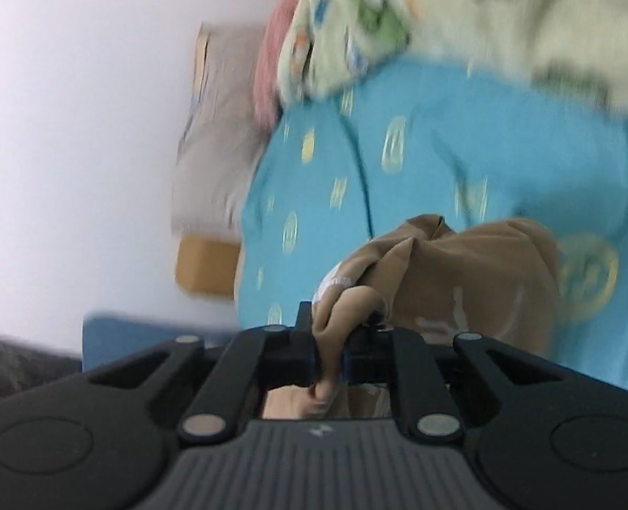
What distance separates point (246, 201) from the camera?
1.08 meters

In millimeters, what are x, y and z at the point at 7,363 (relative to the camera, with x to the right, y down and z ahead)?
(-1401, 539, 1390)

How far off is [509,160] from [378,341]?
32.4 cm

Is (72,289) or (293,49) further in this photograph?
(72,289)

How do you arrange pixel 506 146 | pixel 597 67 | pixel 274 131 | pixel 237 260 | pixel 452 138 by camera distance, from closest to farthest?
pixel 597 67
pixel 506 146
pixel 452 138
pixel 274 131
pixel 237 260

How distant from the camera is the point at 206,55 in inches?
44.53

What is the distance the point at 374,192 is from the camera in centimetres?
59.3

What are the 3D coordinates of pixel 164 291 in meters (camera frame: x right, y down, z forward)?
(-0.565, 0.144, 1.442)

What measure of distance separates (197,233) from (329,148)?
0.66 meters

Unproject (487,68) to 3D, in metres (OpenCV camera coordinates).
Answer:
(0.146, -0.153, 0.286)

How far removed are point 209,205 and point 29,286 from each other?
33.24 inches

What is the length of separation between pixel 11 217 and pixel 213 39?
0.98 meters

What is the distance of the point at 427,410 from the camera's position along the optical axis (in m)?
0.06

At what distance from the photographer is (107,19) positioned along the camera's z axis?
1.06 meters

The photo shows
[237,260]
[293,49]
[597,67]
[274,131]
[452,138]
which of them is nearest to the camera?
[597,67]

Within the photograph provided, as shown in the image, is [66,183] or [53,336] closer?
[66,183]

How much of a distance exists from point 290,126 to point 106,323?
102.9 cm

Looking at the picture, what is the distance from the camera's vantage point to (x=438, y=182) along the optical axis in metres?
0.45

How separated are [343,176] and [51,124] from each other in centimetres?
110.9

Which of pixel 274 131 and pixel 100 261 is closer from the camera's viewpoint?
pixel 274 131

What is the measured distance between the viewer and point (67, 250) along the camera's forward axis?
4.185 ft

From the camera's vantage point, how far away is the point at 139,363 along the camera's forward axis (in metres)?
0.08

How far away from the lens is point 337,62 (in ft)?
2.08
